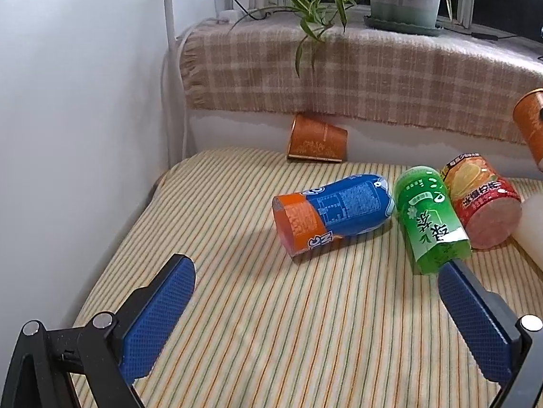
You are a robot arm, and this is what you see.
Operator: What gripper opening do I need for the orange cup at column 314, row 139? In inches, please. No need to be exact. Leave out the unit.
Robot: 2
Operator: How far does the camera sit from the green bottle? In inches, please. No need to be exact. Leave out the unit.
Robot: 10
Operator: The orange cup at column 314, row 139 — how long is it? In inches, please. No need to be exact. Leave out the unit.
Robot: 3
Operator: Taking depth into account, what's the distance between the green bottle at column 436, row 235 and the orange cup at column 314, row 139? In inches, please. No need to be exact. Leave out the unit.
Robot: 9
